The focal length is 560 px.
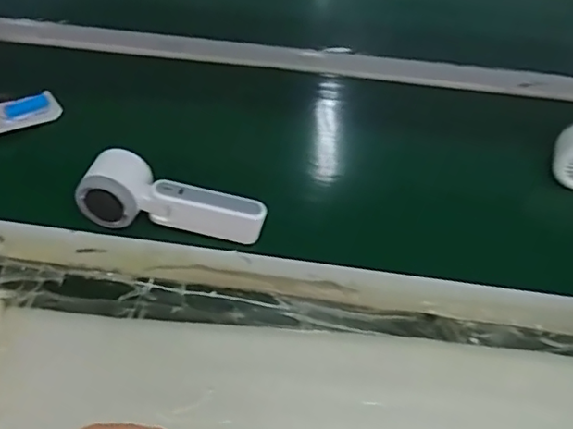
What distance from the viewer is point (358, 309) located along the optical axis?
0.491 metres

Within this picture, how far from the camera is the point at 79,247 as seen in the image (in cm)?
48.6

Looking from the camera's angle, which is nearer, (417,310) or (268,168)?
(417,310)

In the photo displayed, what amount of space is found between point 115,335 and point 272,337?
128 millimetres

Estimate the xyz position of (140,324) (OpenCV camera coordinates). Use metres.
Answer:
(-0.122, 0.091, 0.446)

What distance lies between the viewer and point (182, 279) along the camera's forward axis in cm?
48.1

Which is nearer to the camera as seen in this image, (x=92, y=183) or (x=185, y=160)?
(x=92, y=183)

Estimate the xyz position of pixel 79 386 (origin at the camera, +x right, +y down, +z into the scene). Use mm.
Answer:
(-158, 132, 401)

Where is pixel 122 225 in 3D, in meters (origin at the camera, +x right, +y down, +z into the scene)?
(-0.153, 0.010, 0.500)

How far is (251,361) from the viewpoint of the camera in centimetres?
44.0

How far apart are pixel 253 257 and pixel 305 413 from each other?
149 millimetres

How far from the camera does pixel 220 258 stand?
1.645ft

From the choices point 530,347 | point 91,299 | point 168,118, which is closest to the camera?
point 91,299

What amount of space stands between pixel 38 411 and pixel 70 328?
0.072 meters

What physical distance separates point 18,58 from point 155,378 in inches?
18.68

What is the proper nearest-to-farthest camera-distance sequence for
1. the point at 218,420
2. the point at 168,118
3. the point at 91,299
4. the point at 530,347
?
the point at 218,420 < the point at 91,299 < the point at 530,347 < the point at 168,118

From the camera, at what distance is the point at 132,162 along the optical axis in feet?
1.654

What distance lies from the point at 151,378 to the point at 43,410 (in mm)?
83

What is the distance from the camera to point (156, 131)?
828 mm

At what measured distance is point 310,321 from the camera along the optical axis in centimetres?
47.2

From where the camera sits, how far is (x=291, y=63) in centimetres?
81.5

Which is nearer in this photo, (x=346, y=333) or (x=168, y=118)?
(x=346, y=333)
